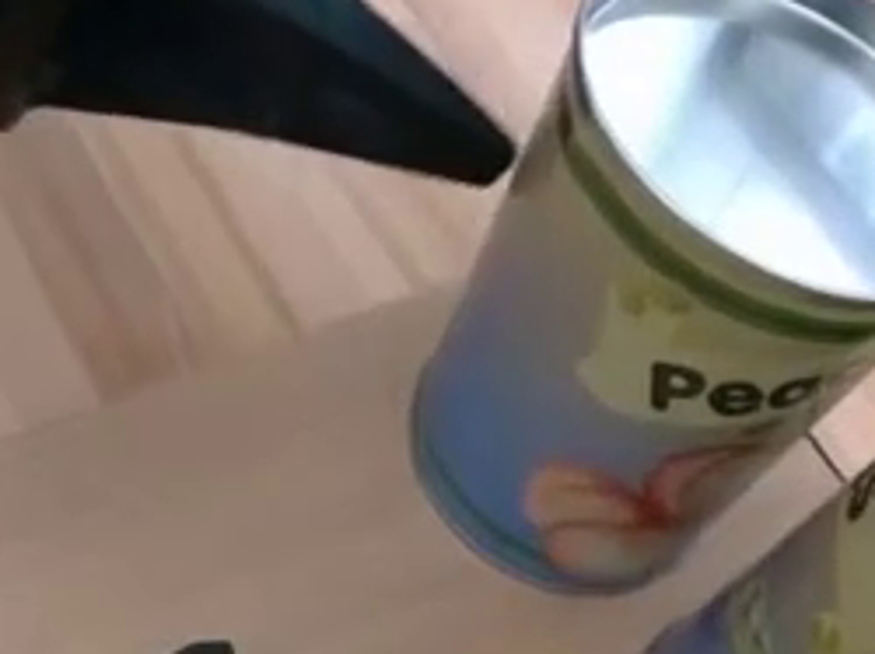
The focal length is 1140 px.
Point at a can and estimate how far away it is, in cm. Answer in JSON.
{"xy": [754, 204], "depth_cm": 14.8}
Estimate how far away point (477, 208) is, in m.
0.324
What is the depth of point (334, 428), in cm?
22.6
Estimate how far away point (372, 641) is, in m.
0.207
